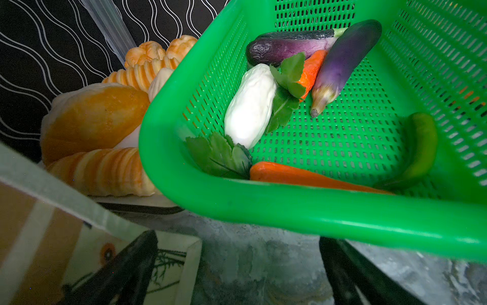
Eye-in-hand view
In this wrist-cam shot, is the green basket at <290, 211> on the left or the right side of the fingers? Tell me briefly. Should be right.
